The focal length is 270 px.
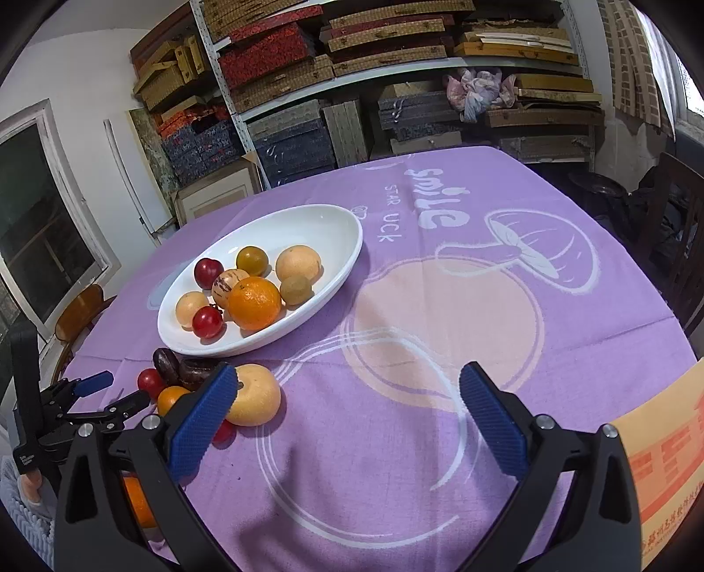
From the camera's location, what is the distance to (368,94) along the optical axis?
112.1cm

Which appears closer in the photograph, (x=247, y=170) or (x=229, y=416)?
(x=229, y=416)

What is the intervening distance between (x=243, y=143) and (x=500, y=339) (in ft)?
4.866

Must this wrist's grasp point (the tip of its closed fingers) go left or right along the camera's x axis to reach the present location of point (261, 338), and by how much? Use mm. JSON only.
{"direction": "left", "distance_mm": 64}

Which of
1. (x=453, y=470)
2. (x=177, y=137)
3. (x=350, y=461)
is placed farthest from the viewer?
(x=177, y=137)

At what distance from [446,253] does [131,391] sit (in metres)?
0.387

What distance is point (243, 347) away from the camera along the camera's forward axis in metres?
0.193

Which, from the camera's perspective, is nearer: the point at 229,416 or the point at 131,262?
the point at 229,416

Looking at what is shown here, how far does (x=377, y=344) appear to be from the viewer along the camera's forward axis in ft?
0.649

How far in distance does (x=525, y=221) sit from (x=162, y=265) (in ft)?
2.268

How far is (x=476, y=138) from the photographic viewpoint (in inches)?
40.77

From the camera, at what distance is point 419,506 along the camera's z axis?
10.4 centimetres

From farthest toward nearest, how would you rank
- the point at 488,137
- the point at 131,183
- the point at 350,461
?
the point at 131,183 → the point at 488,137 → the point at 350,461

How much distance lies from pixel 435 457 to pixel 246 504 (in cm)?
12.1

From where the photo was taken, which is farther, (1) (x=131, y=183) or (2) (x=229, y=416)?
(1) (x=131, y=183)

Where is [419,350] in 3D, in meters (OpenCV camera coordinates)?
(0.051, 0.043, 0.182)

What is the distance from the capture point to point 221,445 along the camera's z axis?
160 mm

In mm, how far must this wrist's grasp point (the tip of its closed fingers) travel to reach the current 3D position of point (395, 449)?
61

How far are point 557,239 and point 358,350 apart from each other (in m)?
0.243

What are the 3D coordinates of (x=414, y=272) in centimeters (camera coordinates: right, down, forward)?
(6.3, -1.6, 24.9)

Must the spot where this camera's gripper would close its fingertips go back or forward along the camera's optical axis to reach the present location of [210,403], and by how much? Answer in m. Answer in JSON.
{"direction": "back", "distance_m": 0.045}

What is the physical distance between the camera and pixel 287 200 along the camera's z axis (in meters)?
0.540

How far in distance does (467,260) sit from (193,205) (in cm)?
158.1

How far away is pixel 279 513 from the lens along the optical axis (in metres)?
0.115

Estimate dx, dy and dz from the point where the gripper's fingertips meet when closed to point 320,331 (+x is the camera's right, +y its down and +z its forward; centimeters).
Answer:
(-2.3, -0.2, 9.6)

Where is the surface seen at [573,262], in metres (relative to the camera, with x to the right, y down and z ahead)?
(0.219, -0.026, 0.193)

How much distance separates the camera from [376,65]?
89.5 cm
